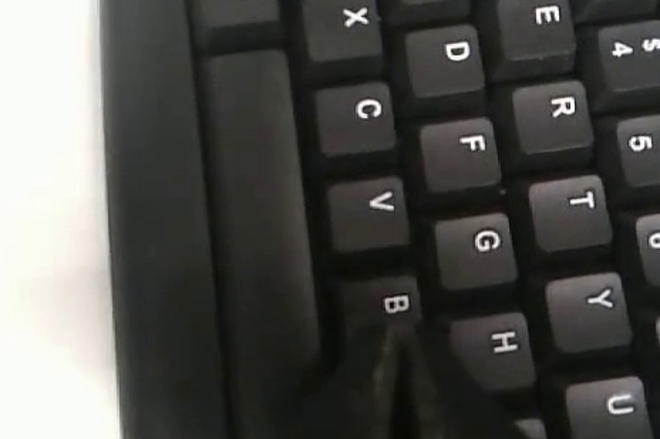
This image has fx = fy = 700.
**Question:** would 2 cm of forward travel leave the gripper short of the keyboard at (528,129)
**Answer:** yep

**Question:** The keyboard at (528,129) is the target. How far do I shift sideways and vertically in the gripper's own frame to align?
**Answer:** 0.025 m right, then 0.042 m up.

